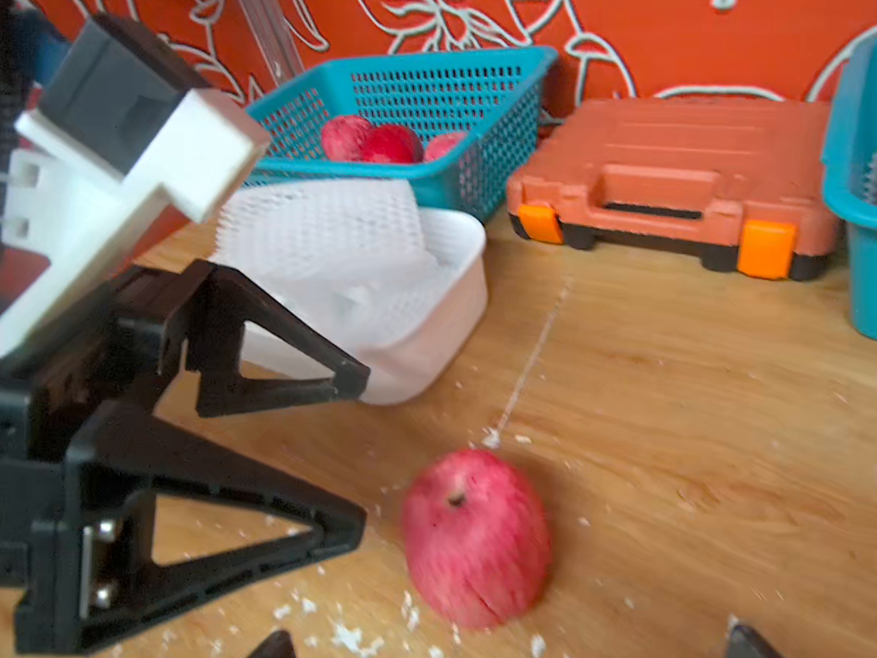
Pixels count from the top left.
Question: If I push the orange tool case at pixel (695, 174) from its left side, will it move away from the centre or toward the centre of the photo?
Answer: Away from the centre

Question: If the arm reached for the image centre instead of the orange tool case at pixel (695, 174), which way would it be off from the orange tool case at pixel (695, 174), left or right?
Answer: Left

